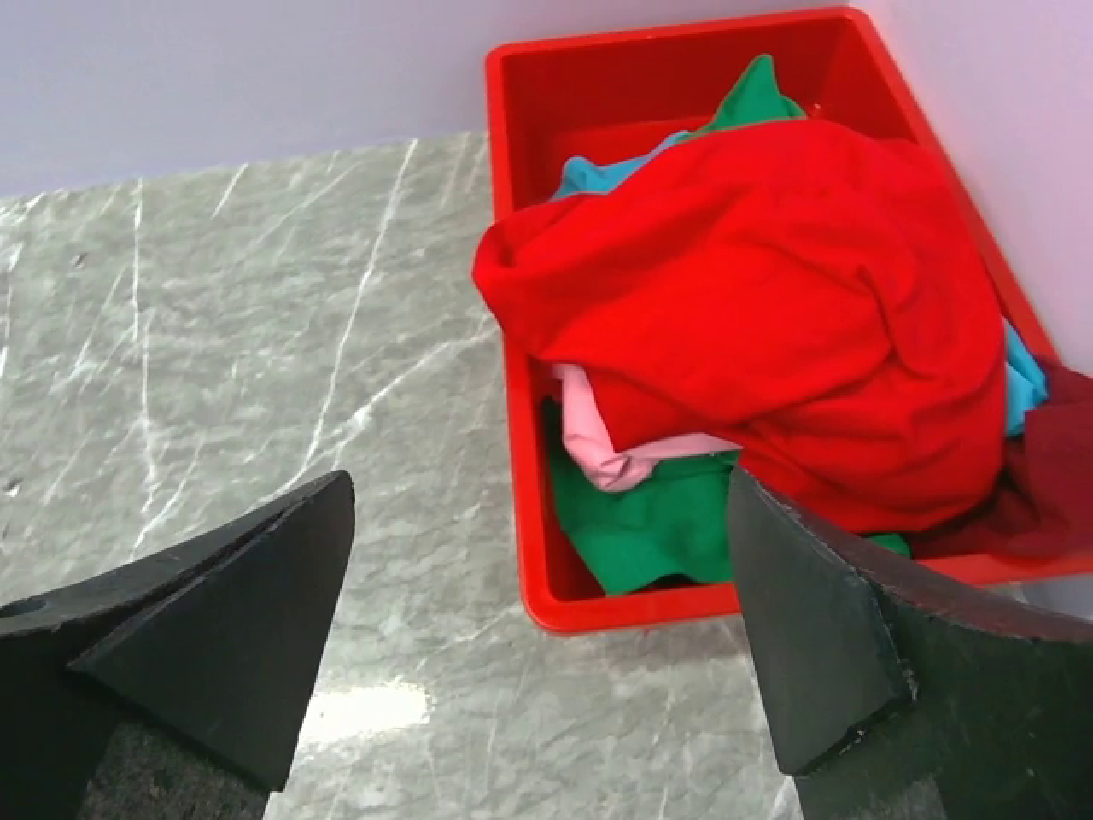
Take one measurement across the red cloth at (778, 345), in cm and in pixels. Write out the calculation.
Actual size: about 22.5 cm
Opposite edges: (605, 419), (980, 261)
Size in the image = sqrt((980 - 605)^2 + (419 - 261)^2) = 407 px
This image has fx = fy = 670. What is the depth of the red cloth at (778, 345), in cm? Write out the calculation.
Depth = focal length * actual size / size in the image = 670 * 22.5 / 407 = 37.0 cm
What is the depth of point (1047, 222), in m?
0.36
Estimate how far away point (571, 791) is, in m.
0.34
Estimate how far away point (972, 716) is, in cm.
6.0
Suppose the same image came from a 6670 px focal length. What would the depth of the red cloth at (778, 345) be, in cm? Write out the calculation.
Depth = focal length * actual size / size in the image = 6670 * 22.5 / 407 = 368.7 cm
